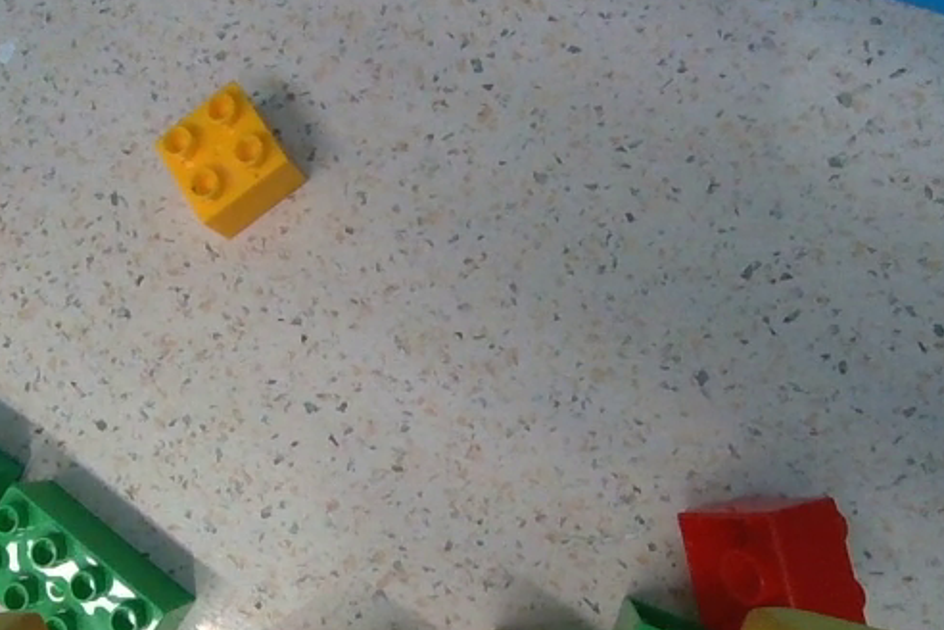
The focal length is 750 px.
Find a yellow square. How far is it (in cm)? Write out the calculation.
Position in the image: (231, 156)
Edges: (192, 114), (264, 214)
Size in the image = √((264 − 192)² + (214 − 114)²) = 123 px
Physical size ≈ 3.5 cm
Distance from the camera = focal length × physical size ÷ size in the image = 750 × 3.5 ÷ 123 = 21.3 cm
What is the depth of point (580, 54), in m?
0.217
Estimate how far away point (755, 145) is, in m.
0.204
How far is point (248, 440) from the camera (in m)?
0.230
